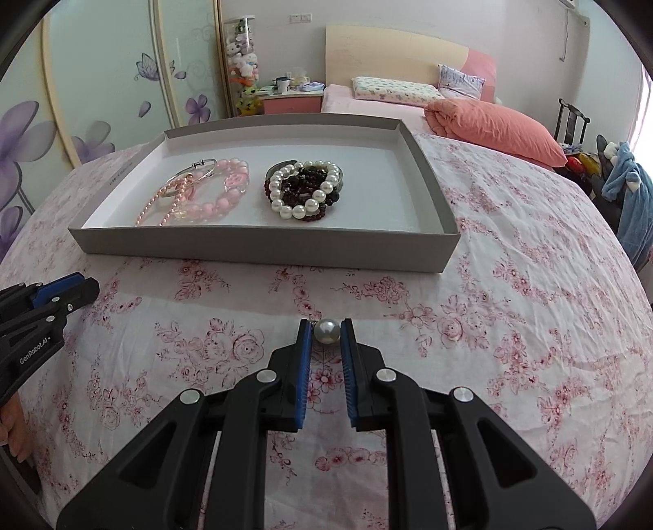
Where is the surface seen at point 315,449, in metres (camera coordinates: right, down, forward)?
(-0.005, 0.084, 0.091)

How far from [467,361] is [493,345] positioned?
2.2 centimetres

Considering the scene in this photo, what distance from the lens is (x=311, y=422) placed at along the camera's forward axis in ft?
0.33

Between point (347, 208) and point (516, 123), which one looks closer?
point (347, 208)

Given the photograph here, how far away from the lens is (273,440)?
0.306 feet

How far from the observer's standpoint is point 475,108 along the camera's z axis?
33.12 inches

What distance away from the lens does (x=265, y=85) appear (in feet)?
5.63

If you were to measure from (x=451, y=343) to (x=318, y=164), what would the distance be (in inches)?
6.87

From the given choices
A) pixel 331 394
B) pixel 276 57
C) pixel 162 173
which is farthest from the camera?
pixel 276 57

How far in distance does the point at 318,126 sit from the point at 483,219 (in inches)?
8.33

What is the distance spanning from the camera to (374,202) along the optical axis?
19.9 cm

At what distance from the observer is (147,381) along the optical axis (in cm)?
10.5

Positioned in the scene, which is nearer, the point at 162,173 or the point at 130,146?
the point at 162,173

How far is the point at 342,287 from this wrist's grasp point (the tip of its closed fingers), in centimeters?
3.1

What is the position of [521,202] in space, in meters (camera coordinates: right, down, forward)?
(0.224, -0.071, 0.217)

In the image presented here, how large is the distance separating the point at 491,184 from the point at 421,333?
22.1cm

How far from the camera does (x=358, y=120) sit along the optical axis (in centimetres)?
26.4

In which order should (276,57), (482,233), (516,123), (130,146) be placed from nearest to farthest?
(482,233) < (516,123) < (130,146) < (276,57)

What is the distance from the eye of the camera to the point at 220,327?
0.428 ft

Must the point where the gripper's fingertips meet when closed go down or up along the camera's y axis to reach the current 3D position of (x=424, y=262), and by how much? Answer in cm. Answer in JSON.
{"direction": "up", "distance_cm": 3.8}

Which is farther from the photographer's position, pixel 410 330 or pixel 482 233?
pixel 482 233

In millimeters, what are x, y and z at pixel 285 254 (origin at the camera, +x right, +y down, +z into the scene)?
(-24, -6, 148)

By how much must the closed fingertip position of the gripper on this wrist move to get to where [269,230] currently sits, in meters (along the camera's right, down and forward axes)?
(-0.031, -0.055, 0.002)

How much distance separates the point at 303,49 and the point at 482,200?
2.15 meters

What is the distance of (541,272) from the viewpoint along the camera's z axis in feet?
0.50

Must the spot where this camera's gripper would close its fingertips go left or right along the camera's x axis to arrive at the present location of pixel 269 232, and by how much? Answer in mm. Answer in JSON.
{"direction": "left", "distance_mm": 31}

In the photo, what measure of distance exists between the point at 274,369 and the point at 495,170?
1.124 feet
